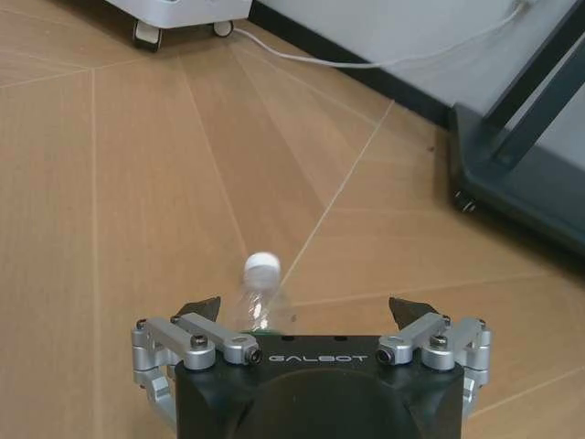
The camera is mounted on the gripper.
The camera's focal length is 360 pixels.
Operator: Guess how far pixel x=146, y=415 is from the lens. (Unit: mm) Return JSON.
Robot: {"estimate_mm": 246}
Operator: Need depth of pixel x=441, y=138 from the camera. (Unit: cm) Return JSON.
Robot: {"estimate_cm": 90.0}
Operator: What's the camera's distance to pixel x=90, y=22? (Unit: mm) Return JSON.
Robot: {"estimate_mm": 625}
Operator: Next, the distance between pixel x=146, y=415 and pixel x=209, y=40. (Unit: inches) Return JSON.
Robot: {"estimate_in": 29.8}
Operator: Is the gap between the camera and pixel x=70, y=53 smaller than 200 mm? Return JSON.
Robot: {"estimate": false}
